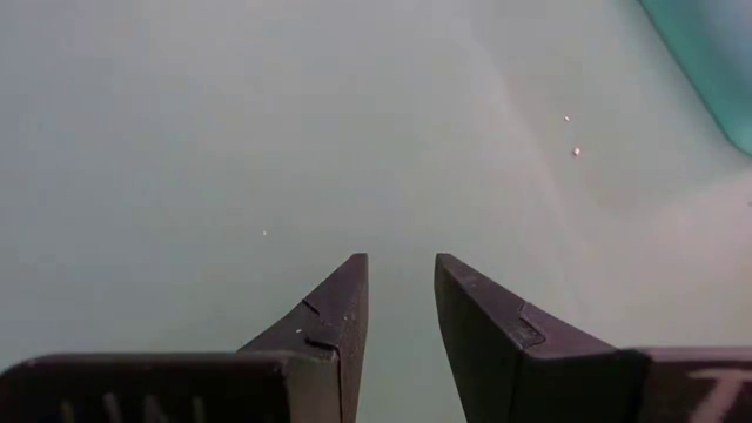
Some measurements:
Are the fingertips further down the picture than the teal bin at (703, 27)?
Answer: yes
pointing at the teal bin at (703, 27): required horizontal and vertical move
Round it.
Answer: right by 15 centimeters / up by 7 centimeters
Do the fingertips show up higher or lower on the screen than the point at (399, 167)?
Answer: lower
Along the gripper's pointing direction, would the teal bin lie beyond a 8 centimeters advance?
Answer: yes
